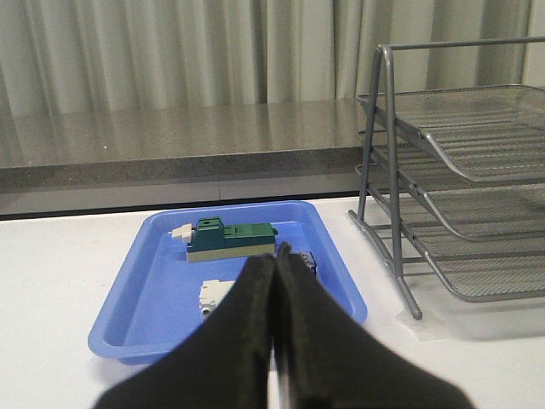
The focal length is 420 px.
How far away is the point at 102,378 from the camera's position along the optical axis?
375 millimetres

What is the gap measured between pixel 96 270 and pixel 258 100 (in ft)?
2.513

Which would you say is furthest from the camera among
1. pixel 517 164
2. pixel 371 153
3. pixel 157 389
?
pixel 371 153

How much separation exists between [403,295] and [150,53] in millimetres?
949

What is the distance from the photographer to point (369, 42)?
1.172m

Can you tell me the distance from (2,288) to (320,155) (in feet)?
1.652

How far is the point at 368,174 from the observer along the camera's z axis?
59.0 centimetres

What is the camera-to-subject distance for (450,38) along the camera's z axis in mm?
1161

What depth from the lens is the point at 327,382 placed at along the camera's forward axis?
0.062 metres

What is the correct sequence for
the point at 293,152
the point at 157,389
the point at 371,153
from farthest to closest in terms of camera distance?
the point at 293,152
the point at 371,153
the point at 157,389

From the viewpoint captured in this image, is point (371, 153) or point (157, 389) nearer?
point (157, 389)

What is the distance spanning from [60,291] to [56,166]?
0.917 feet

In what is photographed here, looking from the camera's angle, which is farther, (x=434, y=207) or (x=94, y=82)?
(x=94, y=82)

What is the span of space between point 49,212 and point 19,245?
0.114m

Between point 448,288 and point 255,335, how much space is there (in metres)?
0.360

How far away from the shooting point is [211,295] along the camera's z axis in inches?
16.45

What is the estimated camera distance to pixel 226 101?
1.222 m

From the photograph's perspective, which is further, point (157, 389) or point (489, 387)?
point (489, 387)

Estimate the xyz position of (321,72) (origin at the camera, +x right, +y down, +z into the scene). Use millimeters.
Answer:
(138, -324, 1197)

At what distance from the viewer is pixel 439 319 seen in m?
0.425

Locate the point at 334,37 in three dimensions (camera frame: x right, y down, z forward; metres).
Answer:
(0.171, -0.416, 1.177)

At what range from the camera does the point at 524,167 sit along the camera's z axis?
0.387 m

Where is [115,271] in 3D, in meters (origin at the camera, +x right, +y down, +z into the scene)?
(-0.207, 0.113, 0.551)
